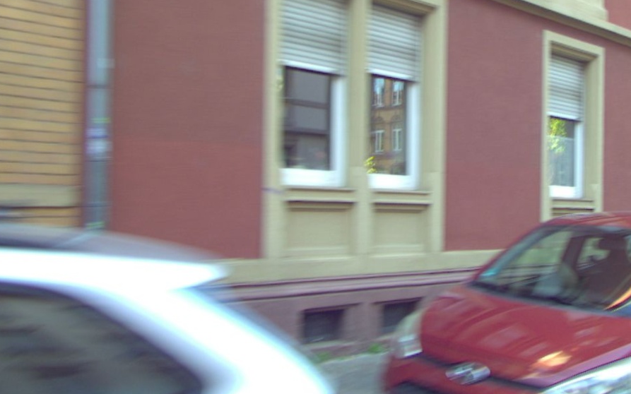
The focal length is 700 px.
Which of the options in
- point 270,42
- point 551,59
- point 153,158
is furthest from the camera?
point 551,59

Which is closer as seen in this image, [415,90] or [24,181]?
[24,181]

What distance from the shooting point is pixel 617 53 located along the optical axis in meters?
10.3

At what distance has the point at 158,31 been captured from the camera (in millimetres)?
5718

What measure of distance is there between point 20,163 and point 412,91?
4314 mm

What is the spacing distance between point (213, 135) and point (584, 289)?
3.22m

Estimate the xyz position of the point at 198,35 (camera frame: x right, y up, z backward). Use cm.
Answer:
(-98, 130, -594)

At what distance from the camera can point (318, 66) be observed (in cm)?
699

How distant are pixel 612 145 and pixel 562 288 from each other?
5.66 meters

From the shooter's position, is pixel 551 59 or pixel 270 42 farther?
pixel 551 59

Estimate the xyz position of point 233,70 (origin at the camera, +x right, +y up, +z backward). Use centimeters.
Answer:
(-70, 105, -613)

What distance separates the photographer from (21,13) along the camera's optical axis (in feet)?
16.7

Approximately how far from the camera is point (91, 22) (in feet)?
17.6

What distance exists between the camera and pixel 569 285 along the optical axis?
531cm

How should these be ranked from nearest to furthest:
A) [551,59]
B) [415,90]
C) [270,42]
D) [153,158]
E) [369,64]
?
[153,158]
[270,42]
[369,64]
[415,90]
[551,59]

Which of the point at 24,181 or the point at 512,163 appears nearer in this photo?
the point at 24,181

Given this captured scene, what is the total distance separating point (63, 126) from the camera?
17.2ft

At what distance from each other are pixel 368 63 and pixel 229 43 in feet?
5.38

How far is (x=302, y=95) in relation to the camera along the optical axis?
1046cm

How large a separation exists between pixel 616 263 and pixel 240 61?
348 cm

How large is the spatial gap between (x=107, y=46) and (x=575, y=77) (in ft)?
22.8

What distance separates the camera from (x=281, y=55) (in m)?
6.72

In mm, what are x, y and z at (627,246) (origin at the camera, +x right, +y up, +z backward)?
(2282, -348, -5053)
